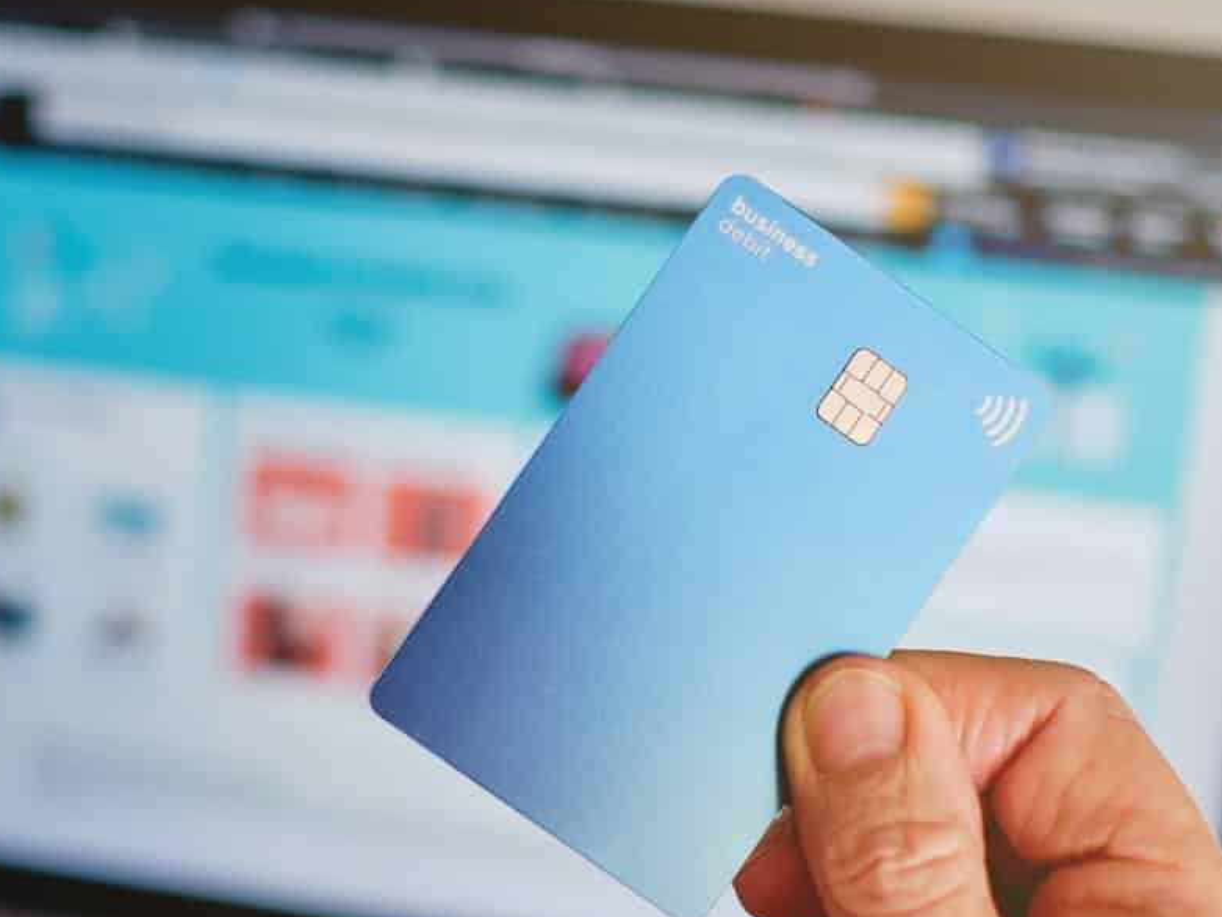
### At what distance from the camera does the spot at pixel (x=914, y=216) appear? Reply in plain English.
It's about 0.463 m away.

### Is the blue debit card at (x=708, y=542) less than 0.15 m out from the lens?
no

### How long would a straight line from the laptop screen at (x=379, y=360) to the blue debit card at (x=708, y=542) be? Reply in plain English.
Roughly 0.181 m in a straight line.

